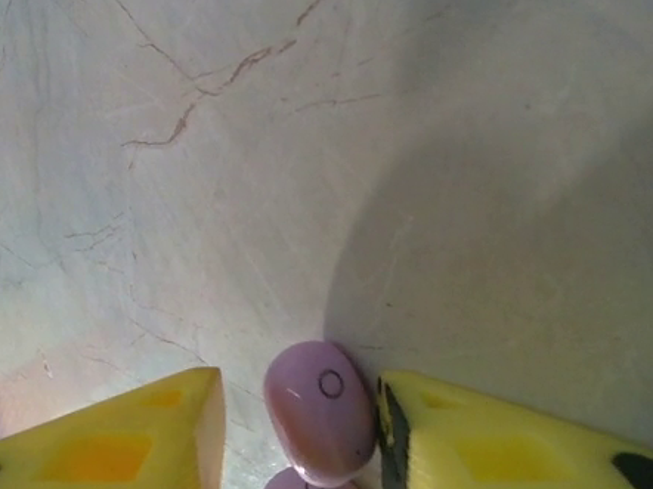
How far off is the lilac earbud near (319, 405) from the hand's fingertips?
about 0.8 centimeters
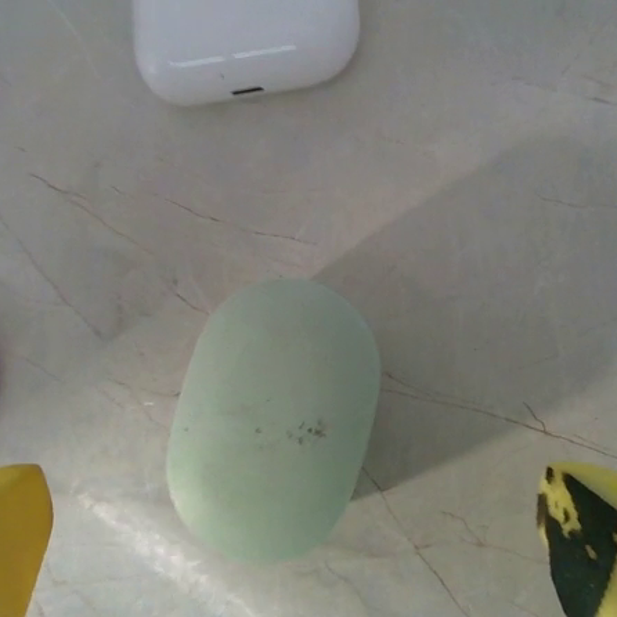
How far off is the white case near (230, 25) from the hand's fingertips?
about 10.8 centimeters
